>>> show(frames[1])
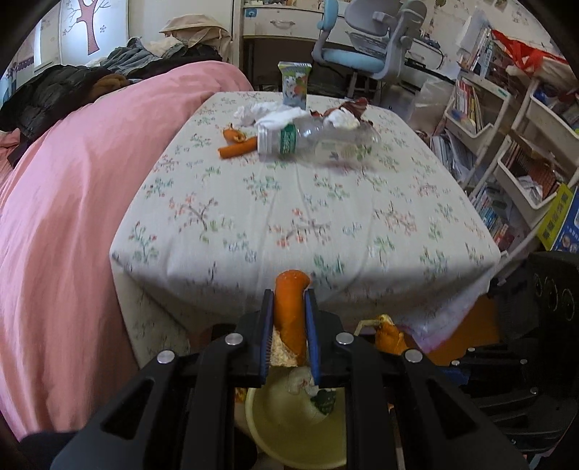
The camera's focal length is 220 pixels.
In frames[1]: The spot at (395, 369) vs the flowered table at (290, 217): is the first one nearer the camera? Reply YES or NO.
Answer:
YES
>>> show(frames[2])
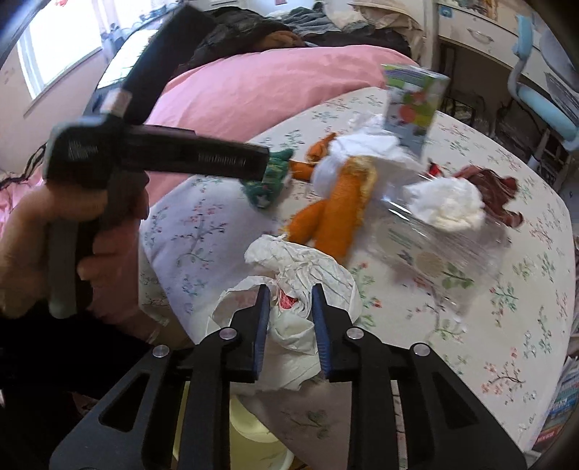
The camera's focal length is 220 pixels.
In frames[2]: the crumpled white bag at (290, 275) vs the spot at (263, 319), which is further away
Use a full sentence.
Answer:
Between the crumpled white bag at (290, 275) and the spot at (263, 319), the one lying at greater depth is the crumpled white bag at (290, 275).
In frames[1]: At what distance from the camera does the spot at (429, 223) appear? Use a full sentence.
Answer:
In camera coordinates, the spot at (429, 223) has a depth of 23.0 centimetres.
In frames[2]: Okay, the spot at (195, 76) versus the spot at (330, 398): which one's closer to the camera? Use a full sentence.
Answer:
Of the spot at (195, 76) and the spot at (330, 398), nearest the camera position is the spot at (330, 398).
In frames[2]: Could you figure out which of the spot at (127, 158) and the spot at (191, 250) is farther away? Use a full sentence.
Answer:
Depth comparison of the spot at (127, 158) and the spot at (191, 250): the farther is the spot at (191, 250).
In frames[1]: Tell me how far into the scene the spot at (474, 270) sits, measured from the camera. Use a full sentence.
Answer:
The picture puts the spot at (474, 270) at a depth of 20.8 centimetres.
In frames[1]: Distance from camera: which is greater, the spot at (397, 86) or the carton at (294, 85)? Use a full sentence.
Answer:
Of the spot at (397, 86) and the carton at (294, 85), the more distant from the viewpoint is the spot at (397, 86).
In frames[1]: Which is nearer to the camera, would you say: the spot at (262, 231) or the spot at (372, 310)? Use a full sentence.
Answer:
Comparing the spot at (262, 231) with the spot at (372, 310), the nearer to the camera is the spot at (262, 231).
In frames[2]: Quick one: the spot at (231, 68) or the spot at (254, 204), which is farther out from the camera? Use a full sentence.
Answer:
Between the spot at (254, 204) and the spot at (231, 68), the more distant from the lens is the spot at (231, 68).
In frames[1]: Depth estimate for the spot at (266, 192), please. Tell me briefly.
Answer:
The spot at (266, 192) is at a depth of 23.2 centimetres.
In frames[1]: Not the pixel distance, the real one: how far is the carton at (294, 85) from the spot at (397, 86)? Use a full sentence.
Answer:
The distance of the carton at (294, 85) from the spot at (397, 86) is about 115.4 centimetres.
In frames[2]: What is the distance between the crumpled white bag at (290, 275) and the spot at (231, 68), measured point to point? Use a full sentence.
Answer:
As the crow flies, the crumpled white bag at (290, 275) to the spot at (231, 68) is 51.7 centimetres.
